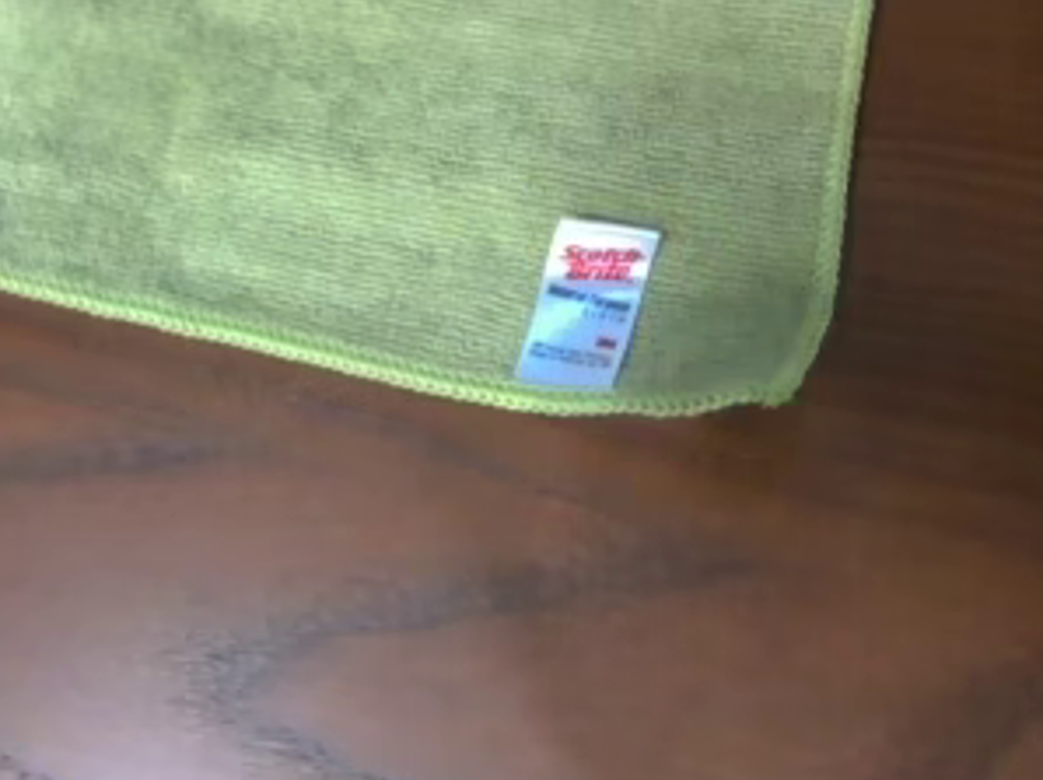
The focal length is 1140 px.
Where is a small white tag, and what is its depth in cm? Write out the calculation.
Position in the image: (603, 253)
Opposite edges: (565, 384), (609, 226)
Apparent size = √((609 − 565)² + (384 − 226)²) = 164 px
True size ≈ 3.4 cm
Distance = focal length × true size ÷ apparent size = 1140 × 3.4 ÷ 164 = 23.6 cm
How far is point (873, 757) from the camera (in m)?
0.21
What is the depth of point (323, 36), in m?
0.26
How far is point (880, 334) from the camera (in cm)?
23.3
